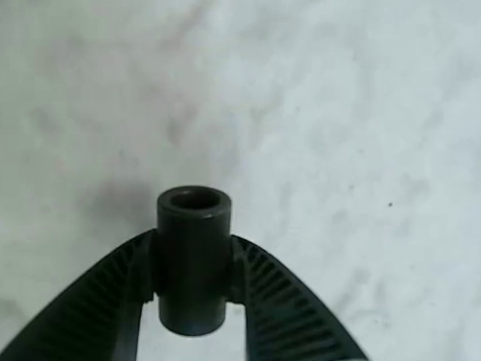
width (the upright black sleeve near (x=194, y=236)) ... 1.8 centimeters
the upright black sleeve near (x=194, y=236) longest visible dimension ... 4.1 centimeters
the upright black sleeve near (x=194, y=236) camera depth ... 11.3 centimeters
